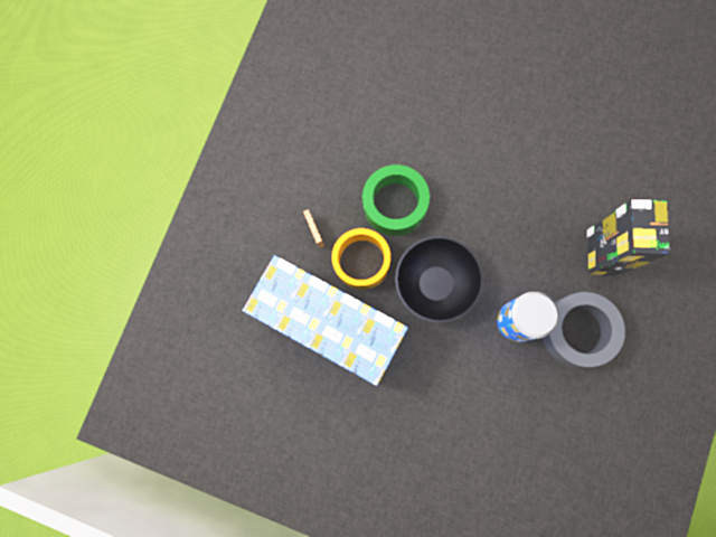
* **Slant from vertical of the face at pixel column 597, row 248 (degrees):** 0
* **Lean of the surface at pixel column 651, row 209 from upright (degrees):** 90
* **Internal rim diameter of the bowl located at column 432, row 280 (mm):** 131
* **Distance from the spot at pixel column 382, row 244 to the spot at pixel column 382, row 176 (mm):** 114
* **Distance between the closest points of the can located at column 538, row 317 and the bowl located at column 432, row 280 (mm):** 43
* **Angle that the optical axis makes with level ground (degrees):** 80
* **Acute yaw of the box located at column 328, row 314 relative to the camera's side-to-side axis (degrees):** 29
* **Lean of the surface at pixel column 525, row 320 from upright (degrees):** 89
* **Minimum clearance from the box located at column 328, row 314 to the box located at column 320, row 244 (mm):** 57
